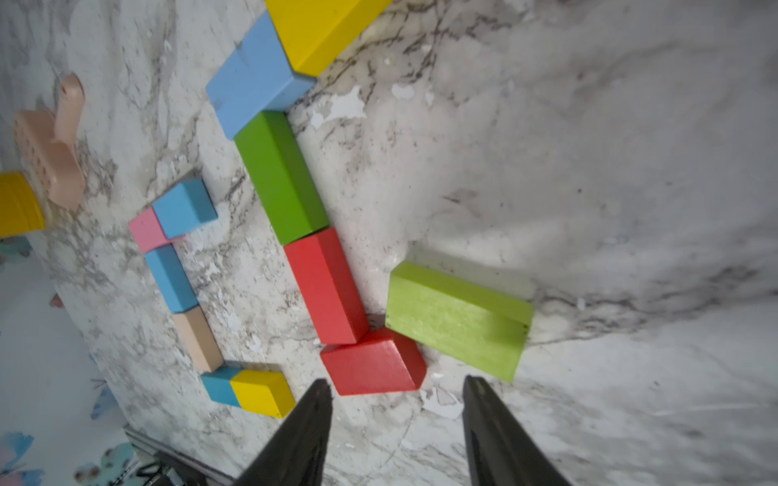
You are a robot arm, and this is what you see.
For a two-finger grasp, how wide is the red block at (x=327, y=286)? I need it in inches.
1.2 inches

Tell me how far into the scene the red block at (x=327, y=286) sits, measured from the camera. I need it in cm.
14.7 centimetres

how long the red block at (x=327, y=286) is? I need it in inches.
2.4 inches

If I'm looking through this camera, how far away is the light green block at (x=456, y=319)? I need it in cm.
11.5 centimetres

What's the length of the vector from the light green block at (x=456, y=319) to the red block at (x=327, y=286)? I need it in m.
0.070 metres

